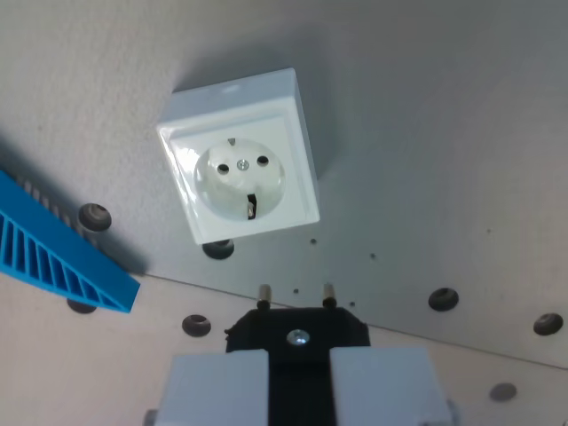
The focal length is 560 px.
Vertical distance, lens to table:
262 mm
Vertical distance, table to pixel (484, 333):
0 mm
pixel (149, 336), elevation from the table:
0 mm
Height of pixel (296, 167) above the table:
47 mm
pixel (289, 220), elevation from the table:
49 mm
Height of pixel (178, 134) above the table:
47 mm
